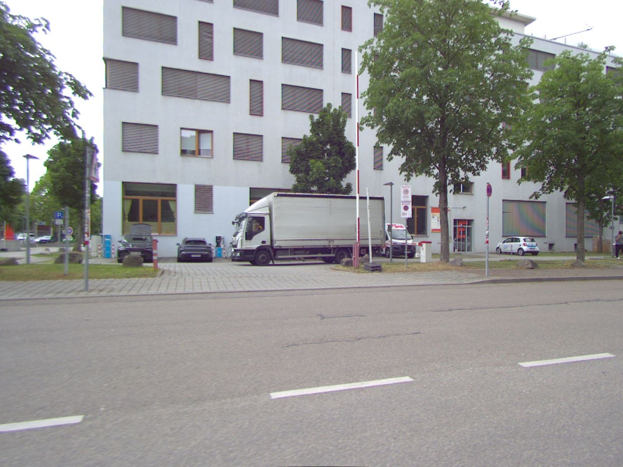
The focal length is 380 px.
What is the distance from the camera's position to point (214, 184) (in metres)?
27.8

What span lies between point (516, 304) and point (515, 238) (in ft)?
90.3

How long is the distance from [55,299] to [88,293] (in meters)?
0.74

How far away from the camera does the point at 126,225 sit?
86.3 feet

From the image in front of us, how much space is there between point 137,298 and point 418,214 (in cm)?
3238

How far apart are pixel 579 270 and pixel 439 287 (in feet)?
24.3

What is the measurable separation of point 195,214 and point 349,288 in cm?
2007

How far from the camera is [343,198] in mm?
19997

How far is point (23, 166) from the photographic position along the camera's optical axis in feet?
47.3

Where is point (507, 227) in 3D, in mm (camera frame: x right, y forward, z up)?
(18991, 36465, 530)

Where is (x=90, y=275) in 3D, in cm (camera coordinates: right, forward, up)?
(-597, 1060, -109)

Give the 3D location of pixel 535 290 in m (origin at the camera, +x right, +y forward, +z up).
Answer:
(5.75, 9.61, -1.39)

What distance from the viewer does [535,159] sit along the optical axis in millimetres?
17933

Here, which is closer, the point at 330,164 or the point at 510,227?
the point at 330,164

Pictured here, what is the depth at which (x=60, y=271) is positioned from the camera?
11.0 m

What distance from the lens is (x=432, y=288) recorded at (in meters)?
9.78

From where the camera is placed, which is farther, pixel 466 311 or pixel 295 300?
pixel 295 300

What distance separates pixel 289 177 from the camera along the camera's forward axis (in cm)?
2956

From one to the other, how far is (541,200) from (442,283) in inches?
1330

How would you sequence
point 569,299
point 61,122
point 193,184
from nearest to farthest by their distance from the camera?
1. point 569,299
2. point 61,122
3. point 193,184

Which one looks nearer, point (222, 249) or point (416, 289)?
point (416, 289)

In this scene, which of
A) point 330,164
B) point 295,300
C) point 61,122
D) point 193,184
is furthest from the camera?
point 193,184

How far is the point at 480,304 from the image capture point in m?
7.67
